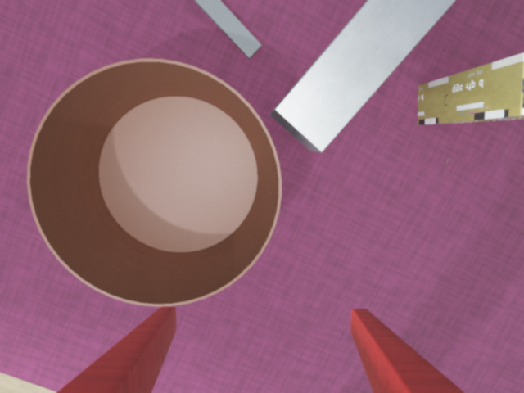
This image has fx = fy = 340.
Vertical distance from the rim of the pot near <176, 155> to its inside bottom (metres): 0.094
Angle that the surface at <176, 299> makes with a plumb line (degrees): 3
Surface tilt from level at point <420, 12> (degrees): 0
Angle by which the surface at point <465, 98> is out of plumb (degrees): 0
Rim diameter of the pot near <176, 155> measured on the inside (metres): 0.189
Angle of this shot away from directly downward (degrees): 10
